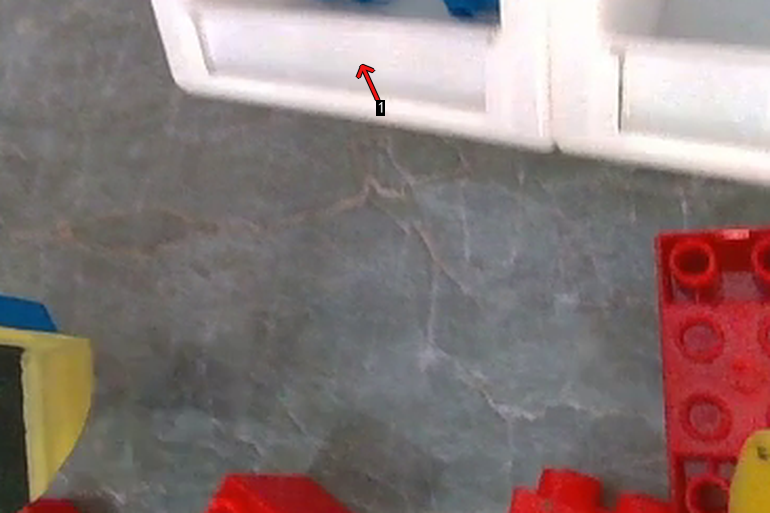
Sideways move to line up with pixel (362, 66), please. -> 11 millimeters right
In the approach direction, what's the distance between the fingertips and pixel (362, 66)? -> 136 millimeters
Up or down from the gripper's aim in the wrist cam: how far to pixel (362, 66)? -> 1 millimeter up
